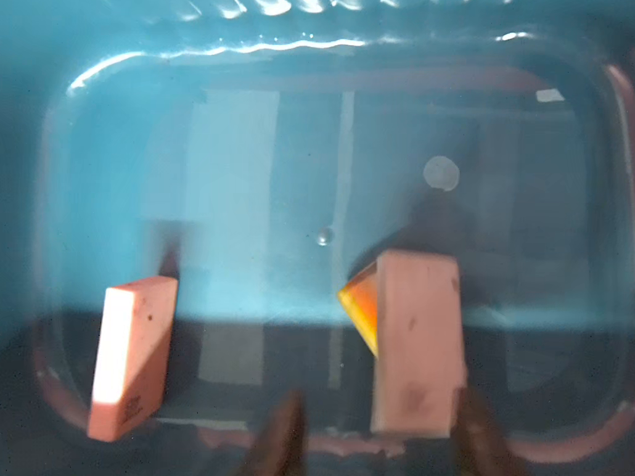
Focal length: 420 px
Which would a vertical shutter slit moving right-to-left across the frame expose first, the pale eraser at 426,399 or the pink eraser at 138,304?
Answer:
The pale eraser
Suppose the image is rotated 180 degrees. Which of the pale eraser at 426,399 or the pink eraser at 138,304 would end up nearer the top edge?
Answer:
The pale eraser
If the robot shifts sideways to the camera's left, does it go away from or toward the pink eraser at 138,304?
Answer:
Toward
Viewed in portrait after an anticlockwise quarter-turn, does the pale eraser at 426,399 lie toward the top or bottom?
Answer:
Top
